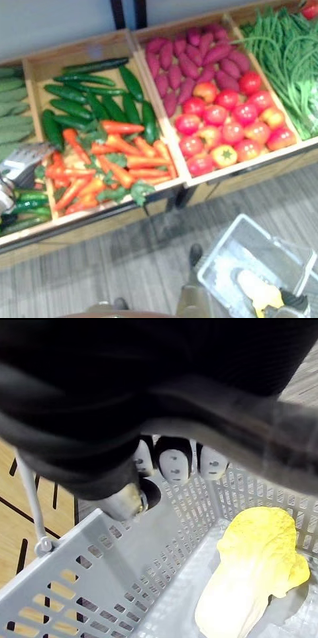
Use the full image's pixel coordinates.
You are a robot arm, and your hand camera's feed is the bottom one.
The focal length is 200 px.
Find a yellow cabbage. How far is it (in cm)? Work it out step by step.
Pixel: (254, 571)
Edge pixels: (195, 618), (295, 526)
Size in the image = √((295 - 195)² + (618 - 526)²) = 136 px
Actual size ≈ 16.9 cm
Depth = focal length × actual size / size in the image = 200 × 16.9 / 136 = 24.9 cm
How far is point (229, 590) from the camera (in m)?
0.232
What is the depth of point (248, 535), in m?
0.253
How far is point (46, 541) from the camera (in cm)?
17.2
